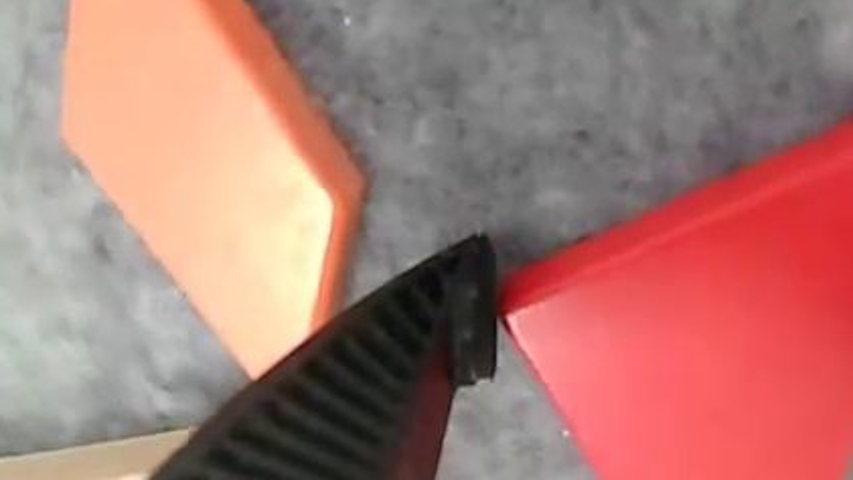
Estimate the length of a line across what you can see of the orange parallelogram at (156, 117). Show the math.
Real size ≈ 2.8 cm
Endpoints: (84, 165), (272, 41)
Apparent size = √((272 - 84)² + (165 - 41)²) = 225 px
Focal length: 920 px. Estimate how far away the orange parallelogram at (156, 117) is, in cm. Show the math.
Depth = focal length · real size / apparent size = 920 · 2.8 / 225 = 11.4 cm
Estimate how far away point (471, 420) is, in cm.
13.4
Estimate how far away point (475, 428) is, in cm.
13.5
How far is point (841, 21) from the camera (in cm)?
10.8
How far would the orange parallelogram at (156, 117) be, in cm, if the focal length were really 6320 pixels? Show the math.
Depth = focal length · real size / apparent size = 6320 · 2.8 / 225 = 78.6 cm
